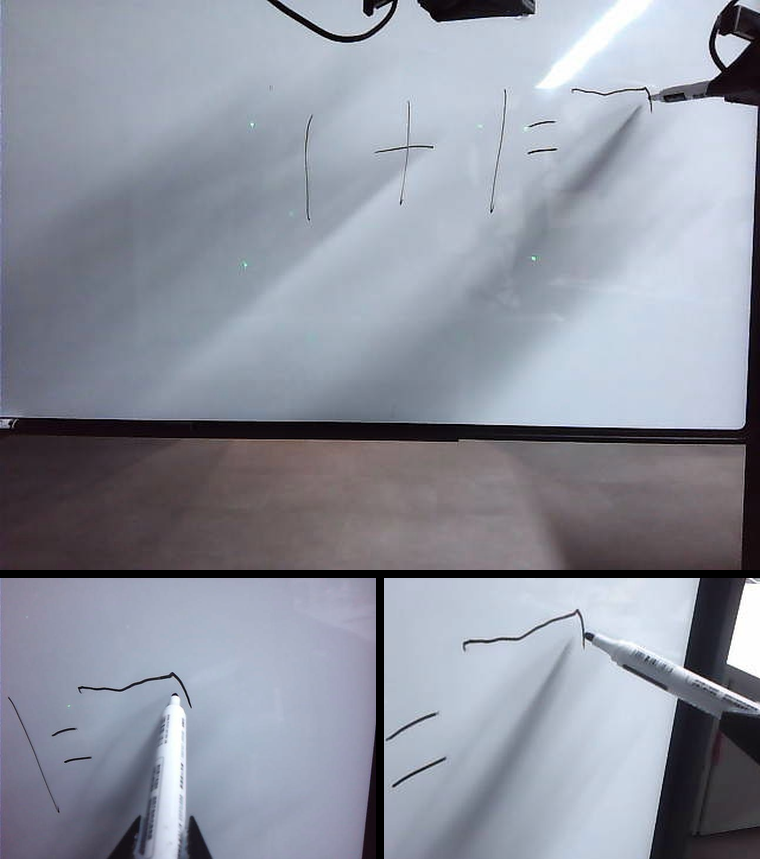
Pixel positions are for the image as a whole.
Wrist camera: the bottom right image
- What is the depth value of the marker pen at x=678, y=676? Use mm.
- approx. 275mm
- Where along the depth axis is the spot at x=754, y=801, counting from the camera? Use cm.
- approx. 155.3cm
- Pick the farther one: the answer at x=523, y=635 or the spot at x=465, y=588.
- the answer at x=523, y=635
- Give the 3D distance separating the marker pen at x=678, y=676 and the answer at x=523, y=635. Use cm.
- approx. 8.5cm
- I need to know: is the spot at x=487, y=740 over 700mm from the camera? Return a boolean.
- false
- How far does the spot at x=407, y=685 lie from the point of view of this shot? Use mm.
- approx. 241mm
